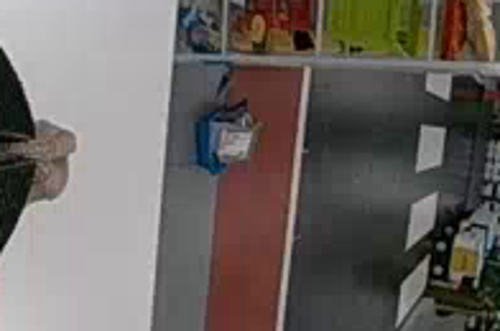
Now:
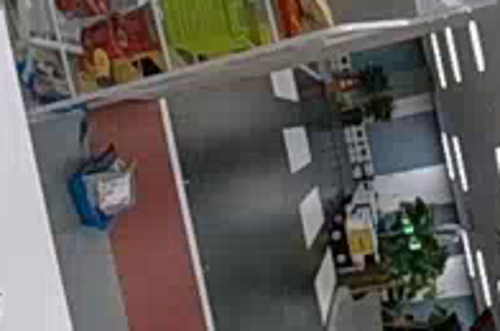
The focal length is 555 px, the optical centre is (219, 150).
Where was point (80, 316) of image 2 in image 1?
[170, 243]
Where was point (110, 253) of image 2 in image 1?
[214, 196]
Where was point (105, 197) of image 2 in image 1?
[225, 146]
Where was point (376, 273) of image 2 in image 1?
[469, 298]
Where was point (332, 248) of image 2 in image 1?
[432, 257]
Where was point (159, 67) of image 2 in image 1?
[312, 43]
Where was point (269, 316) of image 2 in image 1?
[343, 301]
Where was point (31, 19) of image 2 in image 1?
out of view
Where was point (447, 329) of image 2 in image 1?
out of view
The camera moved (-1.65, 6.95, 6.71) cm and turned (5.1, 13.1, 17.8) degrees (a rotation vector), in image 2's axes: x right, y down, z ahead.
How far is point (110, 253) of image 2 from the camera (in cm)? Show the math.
Same point in image 1: (214, 196)
Lens distortion: small
Without the rotation = (214, 196) rotated by (-5.1, -13.1, -17.8) degrees = (109, 267)
Disparity in y = 267 - 253 = 14 px
Pixels from centre = 267 - 150 = 117 px
Depth = (focal length * move down - pixels from centre * move ahead) / disparity = (555 * 6.95 - 117 * 6.71) / 14 = (3857.25 - 785.07) / 14 = 3072.18 / 14 = 219.4 cm
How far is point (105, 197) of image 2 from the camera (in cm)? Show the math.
Same point in image 1: (225, 146)
Lens distortion: small
Without the rotation = (225, 146) rotated by (-5.1, -13.1, -17.8) degrees = (104, 214)
Disparity in y = 214 - 197 = 17 px
Pixels from centre = 214 - 150 = 64 px
Depth = (focal length * move down - pixels from centre * move ahead) / disparity = (555 * 6.95 - 64 * 6.71) / 17 = (3857.25 - 429.44) / 17 = 3427.81 / 17 = 201.6 cm
